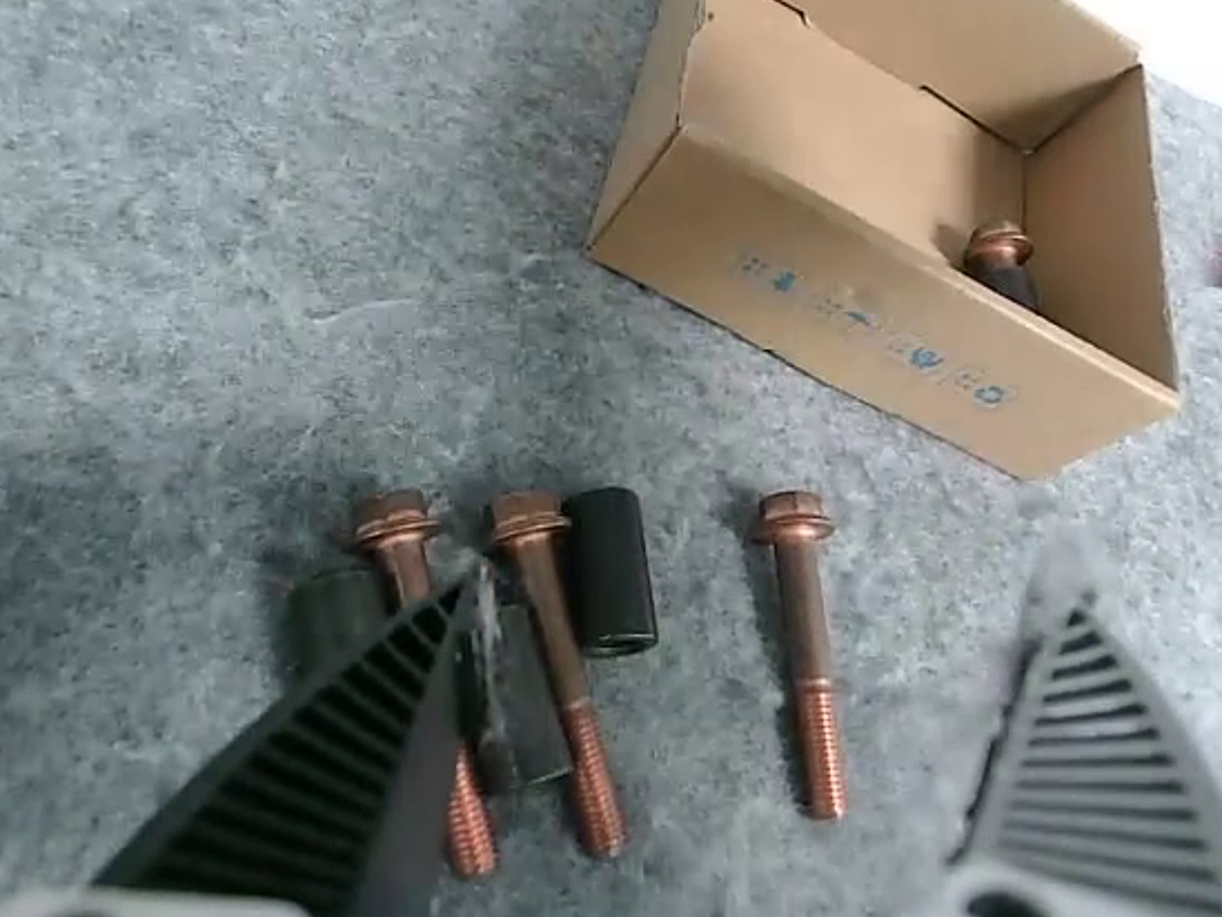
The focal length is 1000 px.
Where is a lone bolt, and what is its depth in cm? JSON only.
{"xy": [804, 646], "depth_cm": 22.6}
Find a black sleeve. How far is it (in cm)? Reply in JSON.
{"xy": [608, 570], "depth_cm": 20.7}
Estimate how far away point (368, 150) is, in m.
0.247
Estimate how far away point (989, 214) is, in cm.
34.1
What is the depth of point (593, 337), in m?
0.250
